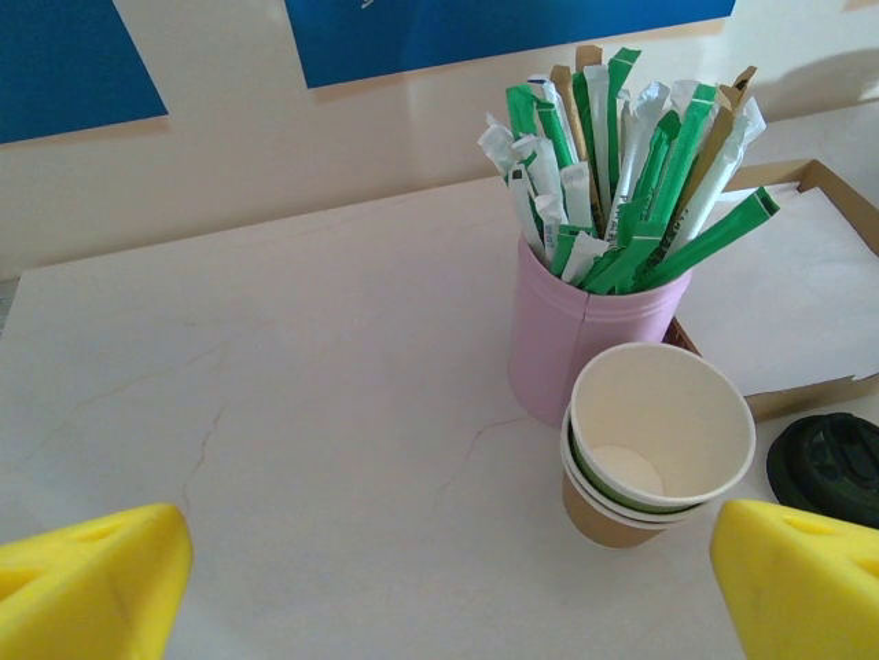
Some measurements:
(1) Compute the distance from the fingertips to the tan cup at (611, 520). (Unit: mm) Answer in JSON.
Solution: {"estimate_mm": 220}
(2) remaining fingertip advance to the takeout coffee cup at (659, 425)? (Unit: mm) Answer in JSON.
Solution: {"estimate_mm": 197}
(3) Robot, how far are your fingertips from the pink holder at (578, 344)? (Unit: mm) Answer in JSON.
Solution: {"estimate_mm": 243}
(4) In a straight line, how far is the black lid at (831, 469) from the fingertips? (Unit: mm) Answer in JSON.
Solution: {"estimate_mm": 360}
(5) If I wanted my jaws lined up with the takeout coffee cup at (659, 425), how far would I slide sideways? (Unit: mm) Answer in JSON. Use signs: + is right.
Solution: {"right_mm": 128}
